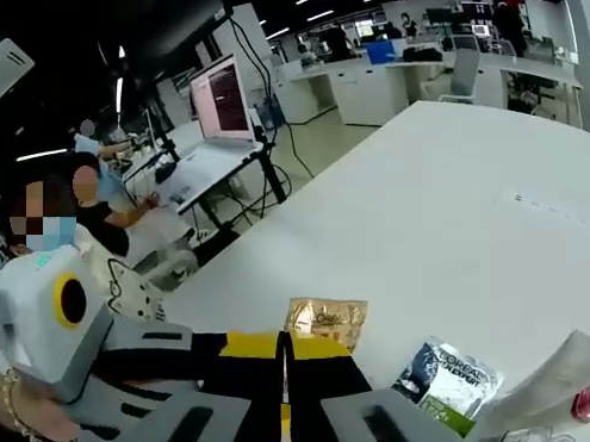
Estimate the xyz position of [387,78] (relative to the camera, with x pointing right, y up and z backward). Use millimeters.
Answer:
(952, 1444, -2137)

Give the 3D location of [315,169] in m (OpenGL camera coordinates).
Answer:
(0.190, 0.478, -2.320)

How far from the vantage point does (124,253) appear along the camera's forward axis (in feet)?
4.25

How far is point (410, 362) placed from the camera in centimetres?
24.1

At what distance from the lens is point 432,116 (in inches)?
29.69

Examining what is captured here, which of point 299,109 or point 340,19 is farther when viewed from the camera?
point 340,19

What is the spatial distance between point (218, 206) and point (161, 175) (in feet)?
5.17

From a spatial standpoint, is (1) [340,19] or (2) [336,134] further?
(1) [340,19]

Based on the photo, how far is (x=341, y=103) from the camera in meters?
2.79

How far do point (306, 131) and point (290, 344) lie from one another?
3.46m

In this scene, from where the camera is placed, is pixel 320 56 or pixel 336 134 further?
pixel 320 56

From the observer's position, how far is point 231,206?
2.23m

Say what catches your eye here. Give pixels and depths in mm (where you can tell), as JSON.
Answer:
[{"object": "person", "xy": [87, 203], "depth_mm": 1031}, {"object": "flat gold sachet", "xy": [327, 318]}, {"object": "white table", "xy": [480, 232], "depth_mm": 338}]

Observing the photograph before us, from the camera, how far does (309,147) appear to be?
2.82 meters

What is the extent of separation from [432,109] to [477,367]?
36.23 inches

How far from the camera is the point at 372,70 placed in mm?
2178

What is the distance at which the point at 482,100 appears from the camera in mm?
1348

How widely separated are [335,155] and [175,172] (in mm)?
1933
